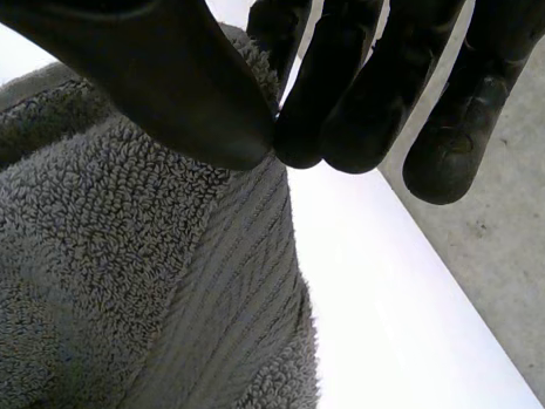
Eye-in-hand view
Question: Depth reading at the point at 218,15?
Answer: 71.8 cm

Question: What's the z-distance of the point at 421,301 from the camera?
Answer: 56.5 cm

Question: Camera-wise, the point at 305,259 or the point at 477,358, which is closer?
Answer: The point at 305,259

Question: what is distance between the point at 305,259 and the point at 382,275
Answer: 12.2 cm

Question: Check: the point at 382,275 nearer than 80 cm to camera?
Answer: Yes

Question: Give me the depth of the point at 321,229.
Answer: 53.4 cm

